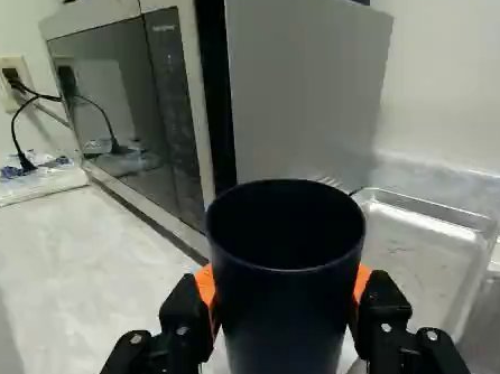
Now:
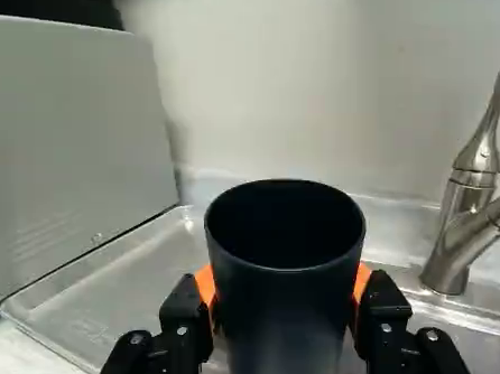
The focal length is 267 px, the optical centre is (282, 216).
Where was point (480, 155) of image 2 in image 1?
out of view
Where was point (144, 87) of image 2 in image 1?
[376, 66]
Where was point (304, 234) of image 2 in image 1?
moved
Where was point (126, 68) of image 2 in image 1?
[372, 47]
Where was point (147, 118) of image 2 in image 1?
[370, 97]
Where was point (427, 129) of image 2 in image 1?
out of view
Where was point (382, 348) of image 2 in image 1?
on the gripper
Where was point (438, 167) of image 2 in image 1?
out of view
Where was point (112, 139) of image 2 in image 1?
[348, 115]
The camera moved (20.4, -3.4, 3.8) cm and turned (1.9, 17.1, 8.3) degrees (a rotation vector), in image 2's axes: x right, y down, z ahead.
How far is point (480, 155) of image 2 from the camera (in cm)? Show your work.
In image 1: out of view, so can't triangulate
Estimated depth ≈ 28.3 cm
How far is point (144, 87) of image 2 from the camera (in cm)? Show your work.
In image 1: (376, 66)
Lens distortion: small
Corrected for the turn = (376, 66) rotated by (-1.9, -17.1, -8.3) degrees = (272, 78)
Parallax in x = 272 - 144 = 128 px
Pixels from centre = 272 - 282 = -10 px
Depth = (focal length * move right - pixels from centre * move ahead) / parallax = (267 * 20.4 - (-10) * 3.8) / 128 = (5446.8 - (-38)) / 128 = 5484.8 / 128 = 42.9 cm
